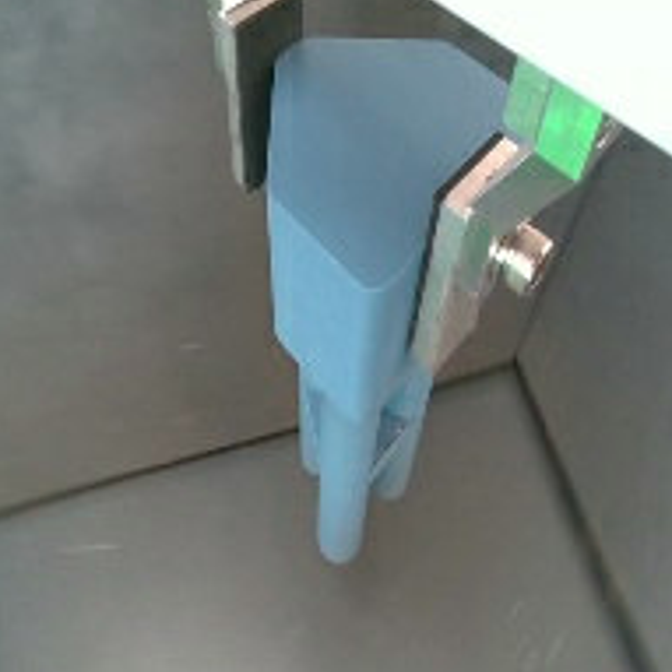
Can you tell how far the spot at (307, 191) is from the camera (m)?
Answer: 0.142 m.
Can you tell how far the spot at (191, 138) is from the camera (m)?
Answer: 0.299 m.
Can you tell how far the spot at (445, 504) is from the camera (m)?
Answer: 0.331 m.
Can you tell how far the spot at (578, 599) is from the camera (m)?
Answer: 0.310 m.
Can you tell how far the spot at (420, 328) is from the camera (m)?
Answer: 0.142 m.
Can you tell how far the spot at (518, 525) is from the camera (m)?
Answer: 0.328 m.
